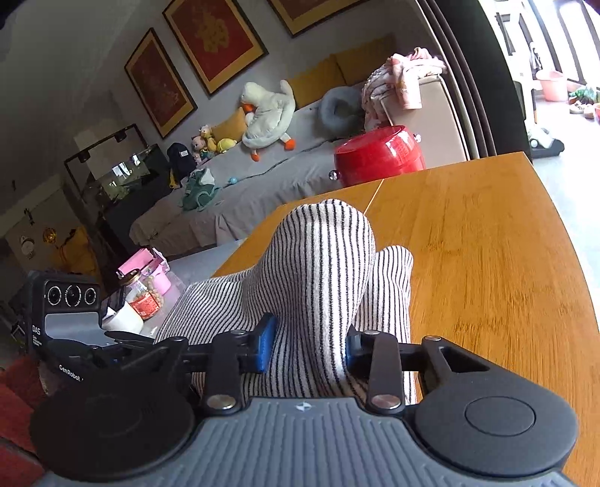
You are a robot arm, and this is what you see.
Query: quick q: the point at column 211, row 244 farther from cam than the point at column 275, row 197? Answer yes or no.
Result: yes
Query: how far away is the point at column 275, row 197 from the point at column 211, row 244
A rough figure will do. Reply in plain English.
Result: Estimated: 66 cm.
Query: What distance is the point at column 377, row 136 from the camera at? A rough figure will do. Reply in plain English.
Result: Roughly 71 cm from the viewpoint.
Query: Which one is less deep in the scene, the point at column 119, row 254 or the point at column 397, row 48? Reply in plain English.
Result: That's the point at column 397, row 48.
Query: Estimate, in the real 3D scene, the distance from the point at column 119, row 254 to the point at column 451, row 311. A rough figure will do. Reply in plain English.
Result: Roughly 298 cm.
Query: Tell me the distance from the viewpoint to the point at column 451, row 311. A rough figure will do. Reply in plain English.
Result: I'd estimate 19 cm.
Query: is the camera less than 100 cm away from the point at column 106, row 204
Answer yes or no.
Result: no
